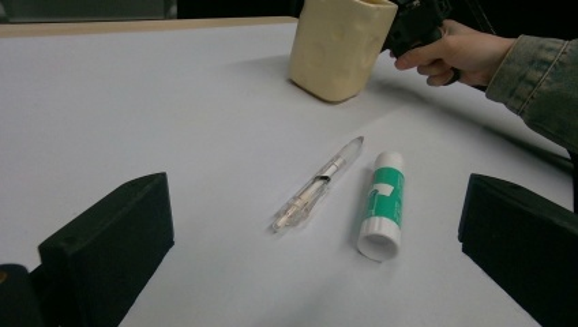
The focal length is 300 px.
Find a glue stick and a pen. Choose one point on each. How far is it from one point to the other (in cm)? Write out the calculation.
Glue stick: pixel (379, 233), depth ≈ 17.9 cm
Pen: pixel (292, 214), depth ≈ 19.6 cm
Gap in the image plane ≈ 5.3 cm
Depth gap = 19.6 − 17.9 = 1.7 cm
Distance = √(gap in the image plane² + depth gap²) = √(5.3² + 1.7²) = 5.6 cm
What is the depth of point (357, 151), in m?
0.282
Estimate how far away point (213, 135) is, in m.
0.253
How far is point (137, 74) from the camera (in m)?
0.298
